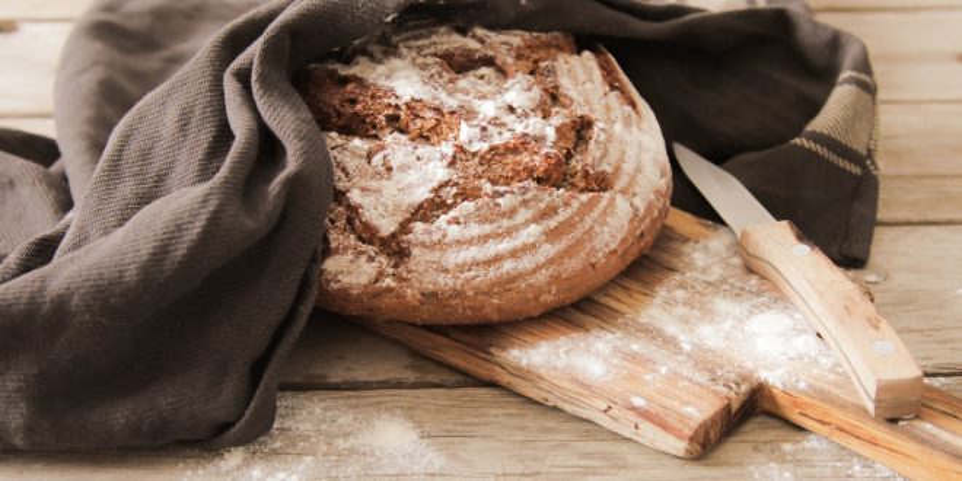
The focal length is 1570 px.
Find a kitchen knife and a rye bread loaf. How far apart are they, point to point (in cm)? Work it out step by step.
Kitchen knife: at (815, 292), depth ≈ 87.2 cm
Rye bread loaf: at (483, 175), depth ≈ 89.7 cm
Offset across the image ≈ 19.6 cm
Depth offset = 89.7 - 87.2 = 2.5 cm
Total distance = sqrt(offset across the image^2 + depth offset^2) = sqrt(19.6^2 + 2.5^2) = 19.8 cm
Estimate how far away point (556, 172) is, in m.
0.900
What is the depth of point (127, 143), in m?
0.906
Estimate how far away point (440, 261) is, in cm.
88.0
